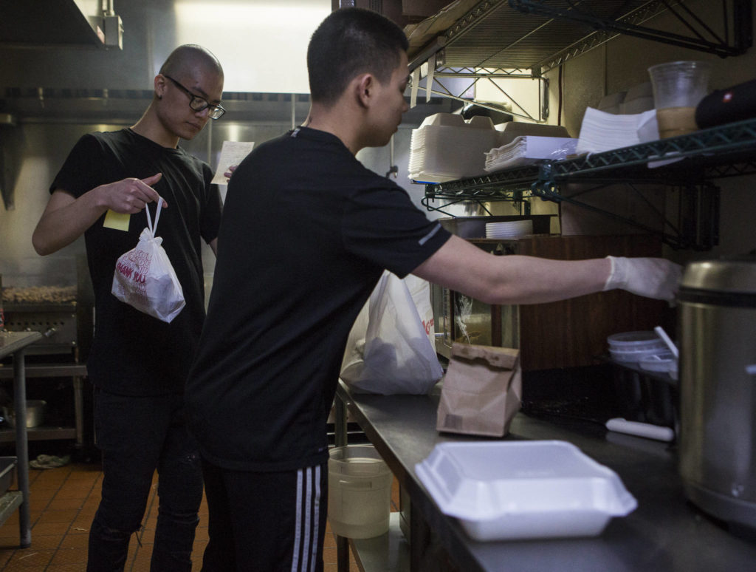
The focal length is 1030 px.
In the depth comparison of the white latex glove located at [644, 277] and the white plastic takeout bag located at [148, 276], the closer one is the white latex glove.
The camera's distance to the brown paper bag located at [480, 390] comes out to 2.00m.
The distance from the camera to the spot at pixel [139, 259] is 2.33m.
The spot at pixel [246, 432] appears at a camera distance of 1.87m.
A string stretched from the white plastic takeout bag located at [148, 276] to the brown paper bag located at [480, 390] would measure 0.81m.
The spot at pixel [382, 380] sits 2.36m from the camera.
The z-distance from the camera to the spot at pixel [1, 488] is 3.23m.
